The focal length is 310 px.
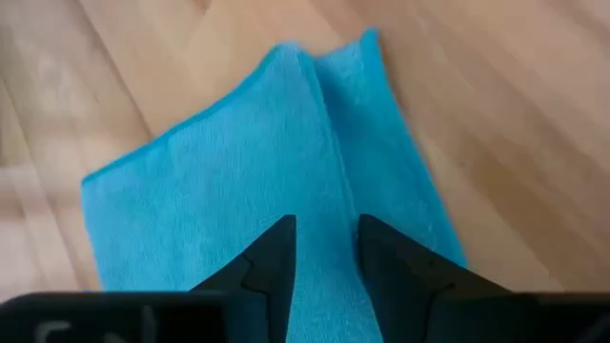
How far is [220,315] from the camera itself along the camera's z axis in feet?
0.115

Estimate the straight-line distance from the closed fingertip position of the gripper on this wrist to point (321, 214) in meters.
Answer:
0.013

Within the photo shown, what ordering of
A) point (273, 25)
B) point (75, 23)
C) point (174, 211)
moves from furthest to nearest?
point (75, 23) > point (174, 211) > point (273, 25)

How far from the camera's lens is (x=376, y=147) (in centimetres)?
11.3

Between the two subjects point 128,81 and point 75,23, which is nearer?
point 128,81

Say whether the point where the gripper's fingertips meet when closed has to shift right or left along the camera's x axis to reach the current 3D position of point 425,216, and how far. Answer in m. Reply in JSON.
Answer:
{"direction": "right", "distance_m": 0.031}

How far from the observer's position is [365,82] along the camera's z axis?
11.5 centimetres

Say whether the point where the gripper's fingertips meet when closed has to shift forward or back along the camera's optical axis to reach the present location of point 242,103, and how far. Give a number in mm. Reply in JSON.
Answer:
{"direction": "forward", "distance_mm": 33}

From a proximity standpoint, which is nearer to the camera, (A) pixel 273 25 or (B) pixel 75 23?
(A) pixel 273 25

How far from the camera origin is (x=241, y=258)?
7.1 cm

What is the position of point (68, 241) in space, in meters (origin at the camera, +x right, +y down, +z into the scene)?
(-0.187, 0.054, 0.241)

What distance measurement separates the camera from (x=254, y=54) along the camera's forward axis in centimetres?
14.8

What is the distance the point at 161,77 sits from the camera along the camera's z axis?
18.4 centimetres

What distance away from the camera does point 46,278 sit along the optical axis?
0.260 meters

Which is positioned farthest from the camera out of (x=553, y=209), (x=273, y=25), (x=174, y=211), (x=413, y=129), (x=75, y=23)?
(x=75, y=23)

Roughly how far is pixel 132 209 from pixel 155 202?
22 millimetres

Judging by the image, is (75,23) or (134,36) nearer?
(134,36)

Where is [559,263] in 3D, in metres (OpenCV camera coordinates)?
(0.076, 0.027, 0.091)

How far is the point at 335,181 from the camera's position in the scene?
0.388 ft

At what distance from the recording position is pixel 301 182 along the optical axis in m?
0.126

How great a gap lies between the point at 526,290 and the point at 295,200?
0.084 meters

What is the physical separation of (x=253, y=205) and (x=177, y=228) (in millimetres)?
55

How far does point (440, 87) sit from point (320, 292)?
88mm

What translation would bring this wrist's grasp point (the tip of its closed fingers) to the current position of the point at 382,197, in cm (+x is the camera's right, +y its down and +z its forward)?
(1.8, -1.0, 0.2)

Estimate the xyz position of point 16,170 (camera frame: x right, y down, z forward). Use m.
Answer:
(-0.274, -0.003, 0.290)

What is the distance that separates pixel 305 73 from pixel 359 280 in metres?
0.083
